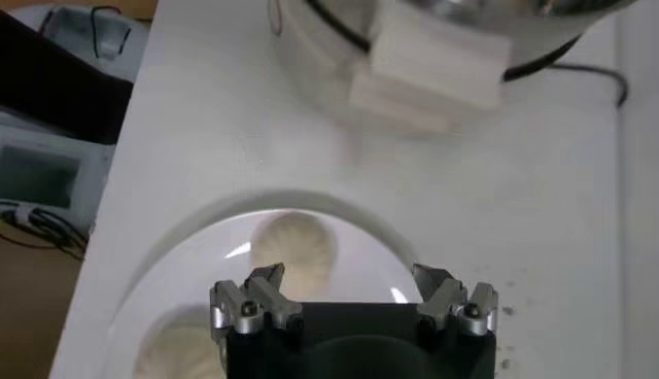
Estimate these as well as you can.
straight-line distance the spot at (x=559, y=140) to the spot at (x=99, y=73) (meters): 0.935
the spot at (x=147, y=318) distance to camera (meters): 0.303
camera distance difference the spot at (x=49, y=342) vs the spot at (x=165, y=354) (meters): 0.648
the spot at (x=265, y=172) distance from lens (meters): 0.362
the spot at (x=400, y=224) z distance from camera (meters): 0.377
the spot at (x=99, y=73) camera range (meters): 0.783
